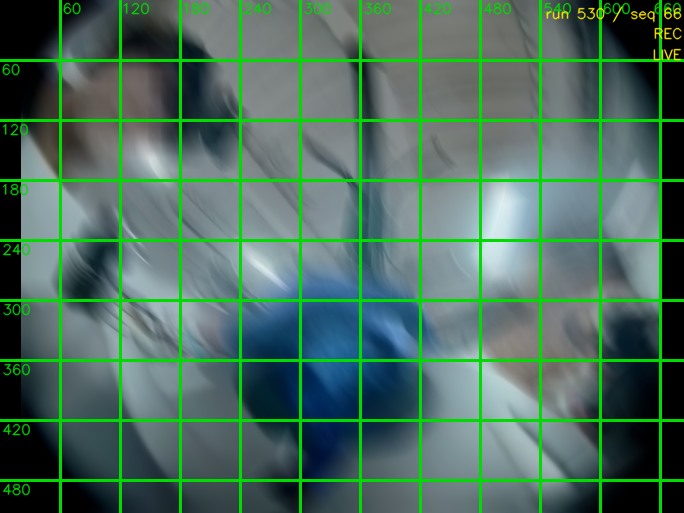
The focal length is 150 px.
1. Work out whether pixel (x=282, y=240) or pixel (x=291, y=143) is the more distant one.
pixel (x=282, y=240)
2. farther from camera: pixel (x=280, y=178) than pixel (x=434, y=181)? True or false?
true
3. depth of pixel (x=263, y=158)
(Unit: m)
approximately 1.53 m
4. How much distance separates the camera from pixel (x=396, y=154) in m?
approximately 1.11 m
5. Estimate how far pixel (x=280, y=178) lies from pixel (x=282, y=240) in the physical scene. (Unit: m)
approximately 1.22 m
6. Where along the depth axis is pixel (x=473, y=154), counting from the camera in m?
approximately 1.07 m
